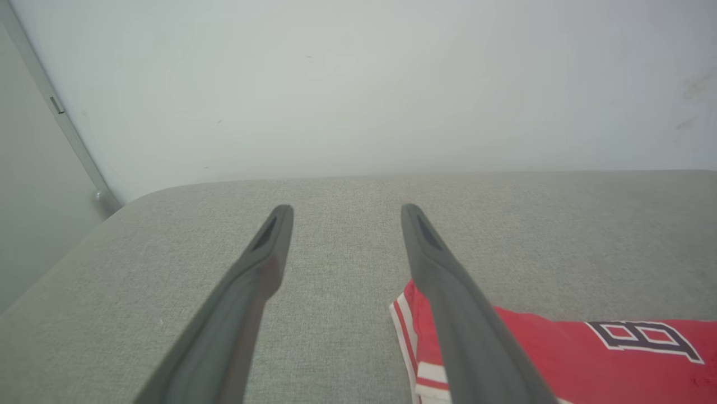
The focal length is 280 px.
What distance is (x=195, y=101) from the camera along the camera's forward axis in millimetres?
571

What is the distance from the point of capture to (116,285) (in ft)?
0.872

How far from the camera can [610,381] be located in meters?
0.167

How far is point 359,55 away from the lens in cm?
52.1

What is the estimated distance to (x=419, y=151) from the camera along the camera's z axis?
630 mm

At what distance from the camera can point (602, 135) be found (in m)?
0.611

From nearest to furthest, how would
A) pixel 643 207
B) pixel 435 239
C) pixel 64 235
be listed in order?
pixel 435 239 < pixel 643 207 < pixel 64 235

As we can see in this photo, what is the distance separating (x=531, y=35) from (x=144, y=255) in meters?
0.705

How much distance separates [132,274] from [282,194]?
0.197m

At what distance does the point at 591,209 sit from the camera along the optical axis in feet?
1.108

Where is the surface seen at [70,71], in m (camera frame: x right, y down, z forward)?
(-0.604, -0.254, 0.533)

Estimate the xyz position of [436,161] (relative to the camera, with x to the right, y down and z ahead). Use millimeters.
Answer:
(182, -74, 643)

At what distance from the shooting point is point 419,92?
1.832 ft

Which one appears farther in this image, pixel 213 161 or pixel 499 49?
pixel 213 161

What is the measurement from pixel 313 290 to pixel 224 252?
119mm

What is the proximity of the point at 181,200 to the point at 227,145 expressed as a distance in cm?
25.2

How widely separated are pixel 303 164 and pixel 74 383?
51.6 centimetres

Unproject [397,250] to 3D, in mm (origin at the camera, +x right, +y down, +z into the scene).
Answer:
(41, 60, 288)

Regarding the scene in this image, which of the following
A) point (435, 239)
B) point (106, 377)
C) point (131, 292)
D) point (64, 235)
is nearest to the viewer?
point (435, 239)

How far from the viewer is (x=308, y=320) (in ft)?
0.735

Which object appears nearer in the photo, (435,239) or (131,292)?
(435,239)

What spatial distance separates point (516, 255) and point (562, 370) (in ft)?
0.378

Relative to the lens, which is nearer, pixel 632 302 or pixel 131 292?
pixel 632 302
